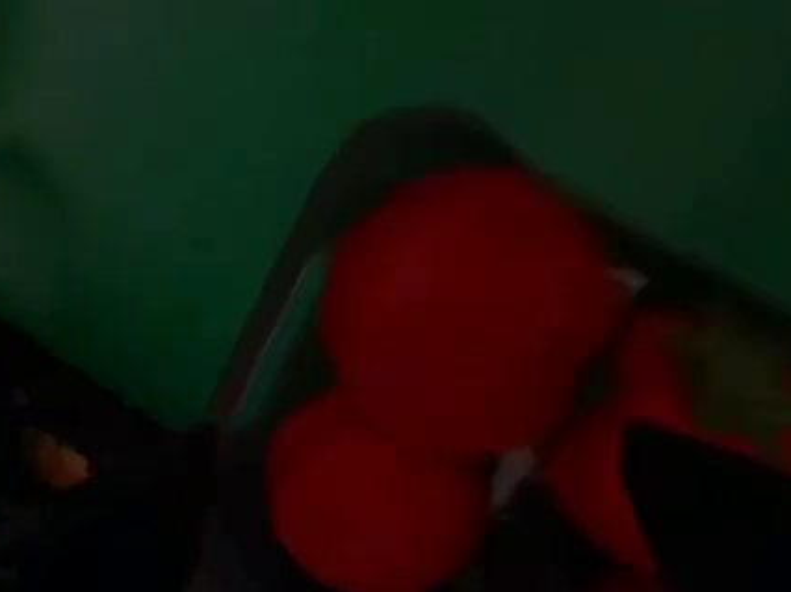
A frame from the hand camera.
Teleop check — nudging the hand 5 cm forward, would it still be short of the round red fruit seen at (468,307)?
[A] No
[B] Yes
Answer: A
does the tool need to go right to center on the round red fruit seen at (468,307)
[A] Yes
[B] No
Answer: A
